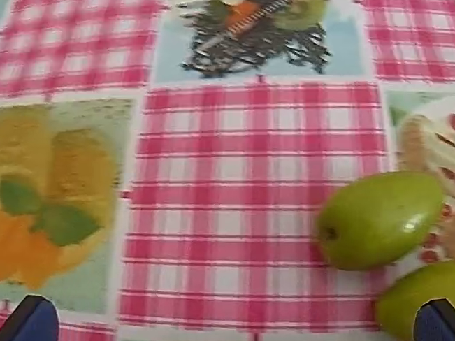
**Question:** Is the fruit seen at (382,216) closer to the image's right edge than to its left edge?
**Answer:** Yes

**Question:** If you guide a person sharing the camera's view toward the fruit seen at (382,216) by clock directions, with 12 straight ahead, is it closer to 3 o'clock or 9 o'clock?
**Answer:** 3 o'clock

